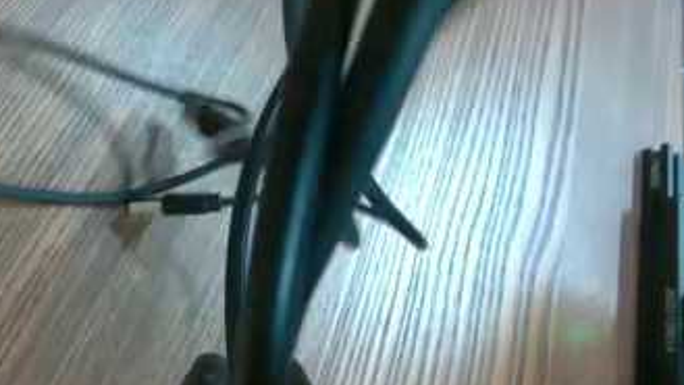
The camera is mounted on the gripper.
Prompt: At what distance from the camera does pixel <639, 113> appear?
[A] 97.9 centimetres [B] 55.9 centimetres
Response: B

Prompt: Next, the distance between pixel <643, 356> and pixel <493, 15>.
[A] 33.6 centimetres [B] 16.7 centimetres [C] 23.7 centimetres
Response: C

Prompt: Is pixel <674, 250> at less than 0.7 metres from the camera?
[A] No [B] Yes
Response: B

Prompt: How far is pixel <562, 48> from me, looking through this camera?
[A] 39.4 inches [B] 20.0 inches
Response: B

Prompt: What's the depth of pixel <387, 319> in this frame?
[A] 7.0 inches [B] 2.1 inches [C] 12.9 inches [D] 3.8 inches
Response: C

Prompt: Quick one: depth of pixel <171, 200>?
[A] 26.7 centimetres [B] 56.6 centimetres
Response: A

